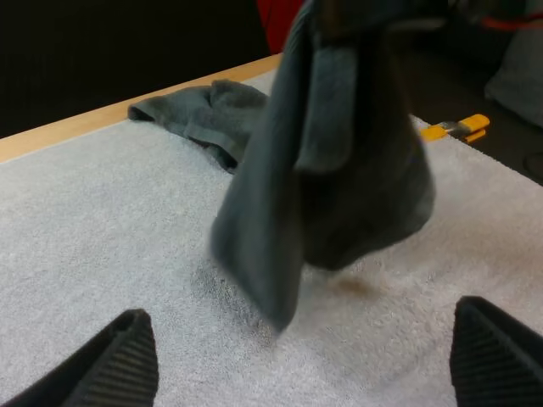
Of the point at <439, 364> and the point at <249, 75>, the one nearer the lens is the point at <439, 364>.
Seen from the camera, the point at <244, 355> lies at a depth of 18 inches.
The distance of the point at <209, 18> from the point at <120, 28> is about 7 inches.
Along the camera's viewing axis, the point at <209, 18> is 41 inches out.
